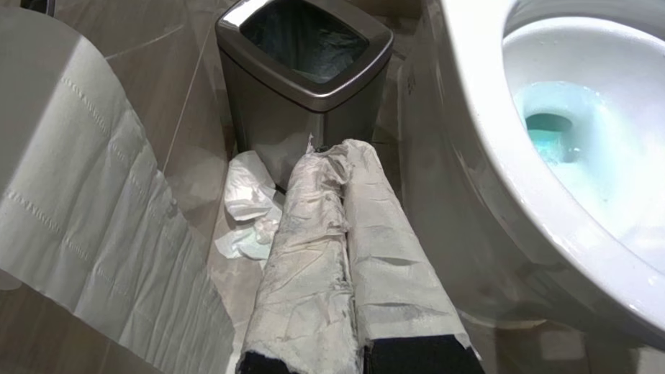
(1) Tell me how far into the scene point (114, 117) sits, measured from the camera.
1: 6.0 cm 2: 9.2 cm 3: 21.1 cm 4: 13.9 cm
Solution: 3
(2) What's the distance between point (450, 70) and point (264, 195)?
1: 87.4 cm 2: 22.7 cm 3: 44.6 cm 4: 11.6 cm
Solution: 3
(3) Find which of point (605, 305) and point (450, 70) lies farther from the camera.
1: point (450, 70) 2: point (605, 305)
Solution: 1
